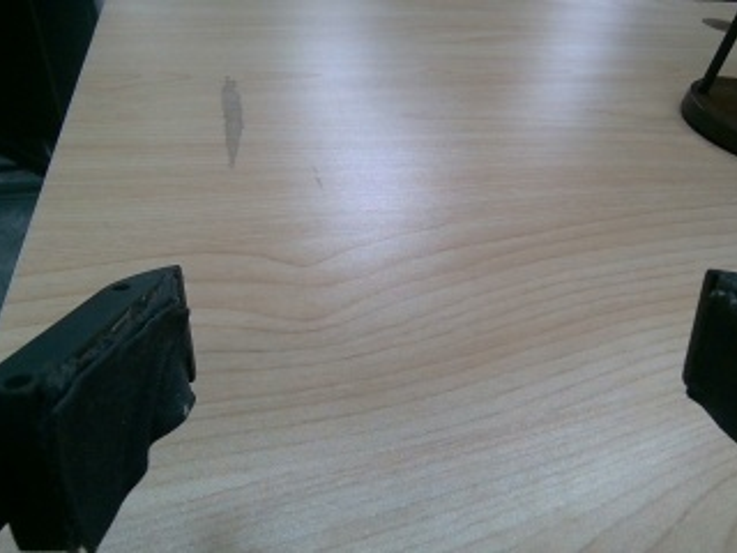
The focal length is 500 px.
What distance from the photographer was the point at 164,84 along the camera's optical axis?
0.887 ft

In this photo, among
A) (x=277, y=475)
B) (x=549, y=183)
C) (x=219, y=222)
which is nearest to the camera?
(x=277, y=475)

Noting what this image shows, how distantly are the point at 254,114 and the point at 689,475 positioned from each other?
235 millimetres

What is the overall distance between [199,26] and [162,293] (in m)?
0.316

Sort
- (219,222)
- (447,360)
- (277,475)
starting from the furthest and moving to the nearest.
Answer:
(219,222), (447,360), (277,475)

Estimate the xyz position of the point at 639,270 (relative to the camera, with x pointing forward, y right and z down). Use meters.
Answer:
(0.192, 0.107, -0.002)

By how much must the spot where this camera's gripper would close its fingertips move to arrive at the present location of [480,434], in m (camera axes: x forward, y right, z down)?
(0.023, 0.017, 0.036)

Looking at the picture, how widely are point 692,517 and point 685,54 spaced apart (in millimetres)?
408

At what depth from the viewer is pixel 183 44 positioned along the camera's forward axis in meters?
0.311

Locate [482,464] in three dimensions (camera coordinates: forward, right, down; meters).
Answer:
(0.130, 0.030, 0.049)

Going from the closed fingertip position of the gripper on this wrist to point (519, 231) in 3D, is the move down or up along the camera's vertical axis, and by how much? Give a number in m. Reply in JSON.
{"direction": "up", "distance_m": 0.026}

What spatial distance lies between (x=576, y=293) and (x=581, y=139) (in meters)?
0.127

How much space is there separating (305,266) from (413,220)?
0.168ft

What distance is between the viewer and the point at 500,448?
13.4 centimetres

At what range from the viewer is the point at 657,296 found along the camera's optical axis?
18.2 centimetres

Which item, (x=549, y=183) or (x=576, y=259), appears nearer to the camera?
(x=576, y=259)

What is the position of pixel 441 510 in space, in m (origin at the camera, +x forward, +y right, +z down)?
(0.121, 0.018, 0.057)

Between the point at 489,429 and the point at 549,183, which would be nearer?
the point at 489,429

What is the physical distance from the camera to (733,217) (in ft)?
0.740

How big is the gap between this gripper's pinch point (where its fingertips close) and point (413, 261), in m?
0.073

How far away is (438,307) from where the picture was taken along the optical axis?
169 millimetres

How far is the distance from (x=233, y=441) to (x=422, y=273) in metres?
0.087

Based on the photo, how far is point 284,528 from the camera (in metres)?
0.115

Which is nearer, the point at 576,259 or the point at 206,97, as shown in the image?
the point at 576,259

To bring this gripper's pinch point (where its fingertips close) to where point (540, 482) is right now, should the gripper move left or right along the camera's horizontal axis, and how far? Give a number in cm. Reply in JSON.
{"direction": "right", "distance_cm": 3.1}

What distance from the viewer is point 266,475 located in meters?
0.124

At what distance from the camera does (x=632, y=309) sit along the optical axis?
17.7 centimetres
